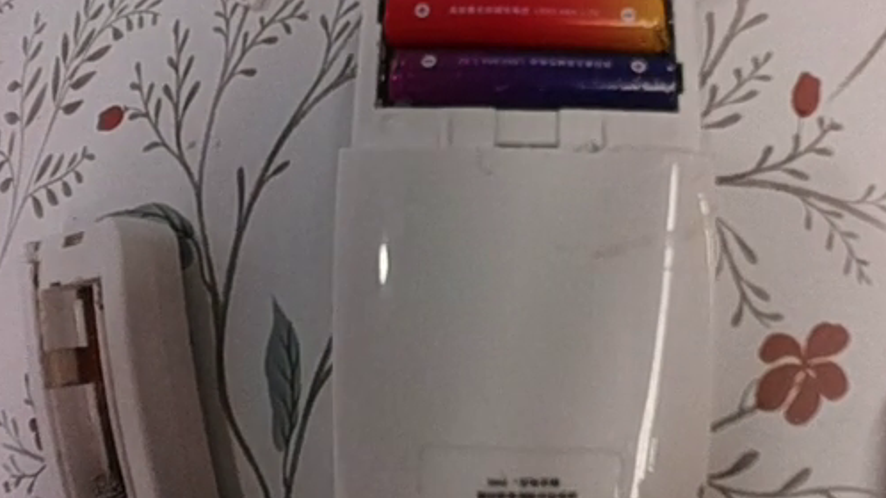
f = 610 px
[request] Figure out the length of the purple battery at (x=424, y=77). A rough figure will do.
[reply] 4 cm.
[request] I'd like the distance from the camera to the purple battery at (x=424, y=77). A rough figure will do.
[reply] 9 cm.
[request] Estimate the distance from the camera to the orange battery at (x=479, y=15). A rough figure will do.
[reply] 9 cm.
